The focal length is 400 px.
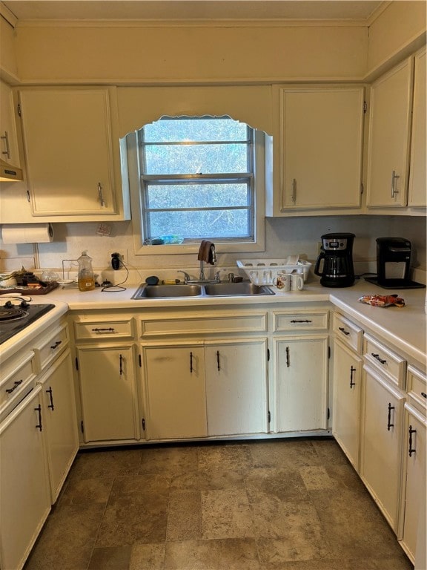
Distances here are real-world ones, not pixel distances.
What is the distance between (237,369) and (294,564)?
101 centimetres

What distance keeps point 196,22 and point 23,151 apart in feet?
4.27

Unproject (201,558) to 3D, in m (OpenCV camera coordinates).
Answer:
(-0.05, 1.16, 1.71)

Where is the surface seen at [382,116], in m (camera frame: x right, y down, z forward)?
(0.99, -0.99, 2.35)

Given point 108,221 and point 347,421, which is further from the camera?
point 108,221

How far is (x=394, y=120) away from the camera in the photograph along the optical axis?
2.20 meters

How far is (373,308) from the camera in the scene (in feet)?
6.48

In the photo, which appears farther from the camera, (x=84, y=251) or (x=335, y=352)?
(x=84, y=251)

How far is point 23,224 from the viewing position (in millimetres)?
2674

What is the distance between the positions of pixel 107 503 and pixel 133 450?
446 mm

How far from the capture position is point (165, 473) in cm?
226

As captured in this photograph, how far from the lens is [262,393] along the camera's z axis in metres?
2.43

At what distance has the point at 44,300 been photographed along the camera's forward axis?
230 cm

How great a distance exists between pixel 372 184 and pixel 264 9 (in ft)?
3.96

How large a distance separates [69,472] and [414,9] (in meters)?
3.00

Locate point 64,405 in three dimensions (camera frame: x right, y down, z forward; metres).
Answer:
(-0.81, 0.66, 2.18)

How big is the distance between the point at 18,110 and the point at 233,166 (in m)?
1.41

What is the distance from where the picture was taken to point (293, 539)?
70.1 inches

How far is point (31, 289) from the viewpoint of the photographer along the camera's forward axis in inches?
98.0

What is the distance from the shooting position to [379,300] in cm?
202

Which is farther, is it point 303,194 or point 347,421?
point 303,194
